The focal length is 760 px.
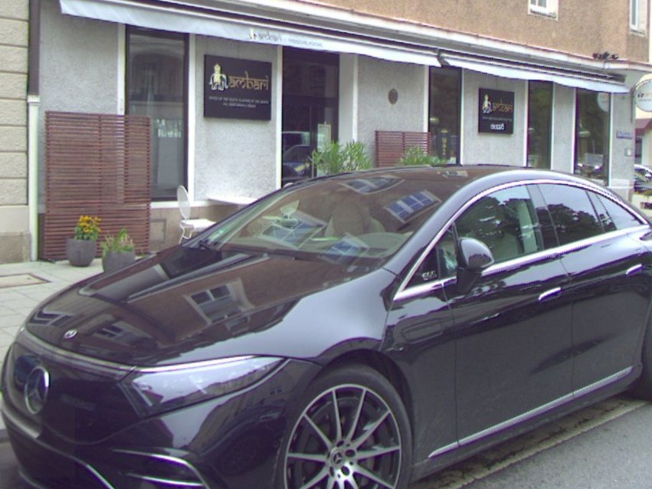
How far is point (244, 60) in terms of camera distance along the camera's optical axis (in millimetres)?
11663

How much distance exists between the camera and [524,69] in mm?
17028

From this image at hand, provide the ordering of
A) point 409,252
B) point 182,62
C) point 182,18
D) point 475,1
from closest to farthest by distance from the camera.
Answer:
point 409,252, point 182,18, point 182,62, point 475,1

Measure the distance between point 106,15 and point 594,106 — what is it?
51.7ft

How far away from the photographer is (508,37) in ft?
55.2

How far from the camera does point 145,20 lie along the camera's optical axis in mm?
9829

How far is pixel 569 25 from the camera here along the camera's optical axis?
19.0 metres

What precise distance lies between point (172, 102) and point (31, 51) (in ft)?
8.83

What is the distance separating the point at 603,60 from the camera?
20.1m

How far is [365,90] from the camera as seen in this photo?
45.2 ft

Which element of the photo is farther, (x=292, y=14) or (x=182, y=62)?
(x=292, y=14)

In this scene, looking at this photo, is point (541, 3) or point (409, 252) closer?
point (409, 252)

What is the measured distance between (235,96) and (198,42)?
1.02 m

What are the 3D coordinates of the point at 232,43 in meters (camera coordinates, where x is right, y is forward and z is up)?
(-1.43, 11.41, 2.96)

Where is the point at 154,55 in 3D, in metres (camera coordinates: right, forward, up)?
(-3.14, 13.49, 3.33)

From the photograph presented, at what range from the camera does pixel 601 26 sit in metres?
20.2

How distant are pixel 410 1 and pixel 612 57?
315 inches

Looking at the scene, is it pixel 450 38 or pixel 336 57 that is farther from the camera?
pixel 450 38

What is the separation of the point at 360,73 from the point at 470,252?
30.5 feet

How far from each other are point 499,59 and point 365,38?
423 centimetres

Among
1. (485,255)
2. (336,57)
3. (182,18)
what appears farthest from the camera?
(336,57)

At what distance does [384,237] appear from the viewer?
4987 millimetres

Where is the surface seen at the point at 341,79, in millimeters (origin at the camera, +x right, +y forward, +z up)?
(273, 13693, 2862)
